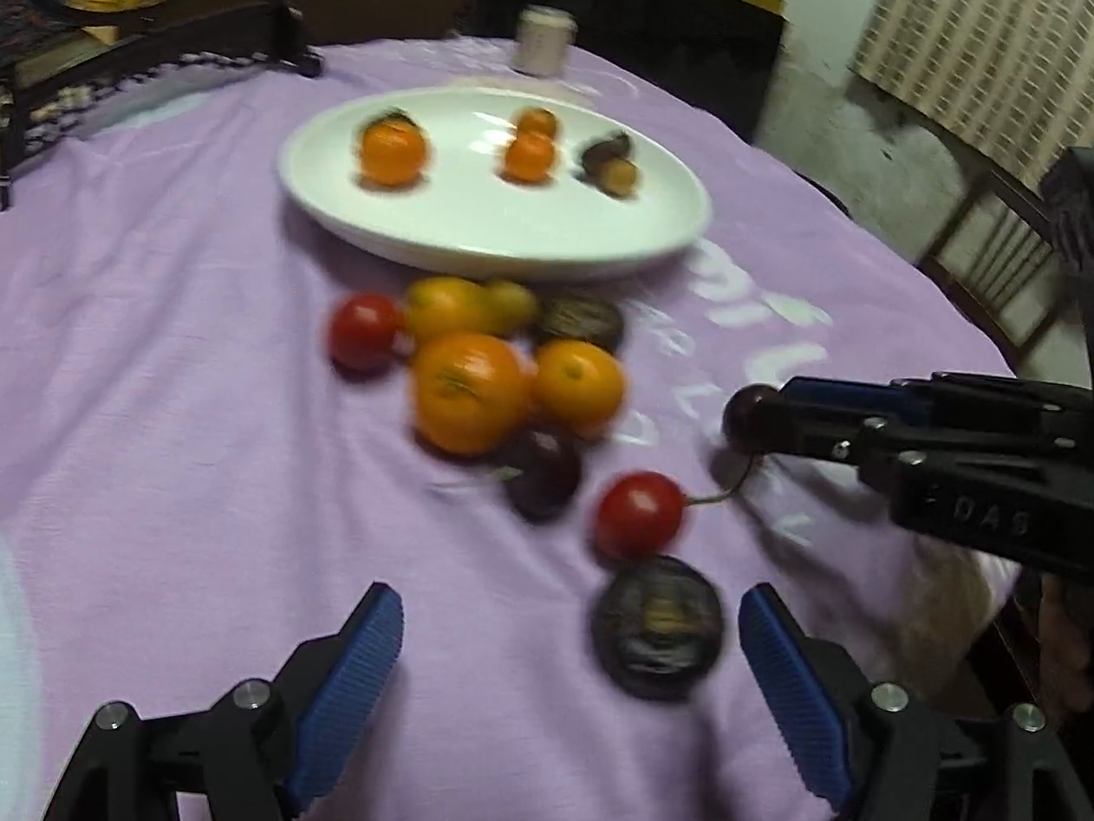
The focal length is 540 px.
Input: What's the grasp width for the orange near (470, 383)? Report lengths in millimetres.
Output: 38 mm
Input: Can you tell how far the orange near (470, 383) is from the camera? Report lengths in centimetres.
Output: 16.2 cm
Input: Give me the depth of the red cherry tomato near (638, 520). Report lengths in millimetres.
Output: 155 mm
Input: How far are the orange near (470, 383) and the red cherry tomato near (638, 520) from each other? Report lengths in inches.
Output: 2.6 in
